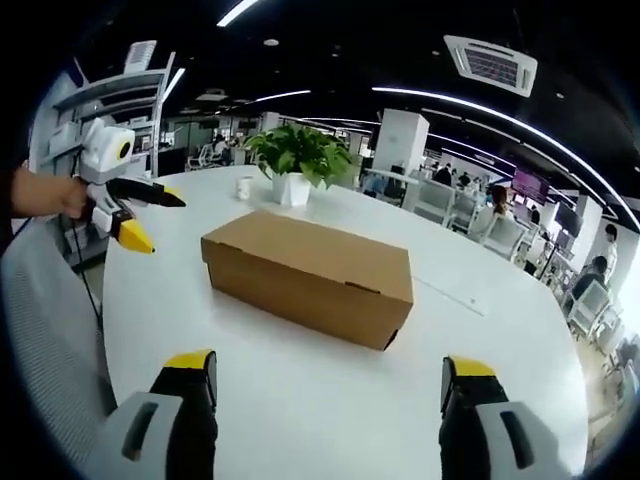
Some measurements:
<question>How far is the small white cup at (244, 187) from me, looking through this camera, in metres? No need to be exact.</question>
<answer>0.73 m</answer>
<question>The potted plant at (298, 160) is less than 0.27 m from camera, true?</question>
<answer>no</answer>
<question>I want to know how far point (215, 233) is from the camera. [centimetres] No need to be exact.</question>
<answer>28 cm</answer>
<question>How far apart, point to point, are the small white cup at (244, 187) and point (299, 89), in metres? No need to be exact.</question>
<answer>5.36 m</answer>
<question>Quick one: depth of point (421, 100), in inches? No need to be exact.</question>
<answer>141 in</answer>
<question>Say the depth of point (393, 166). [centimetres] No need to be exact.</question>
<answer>498 cm</answer>
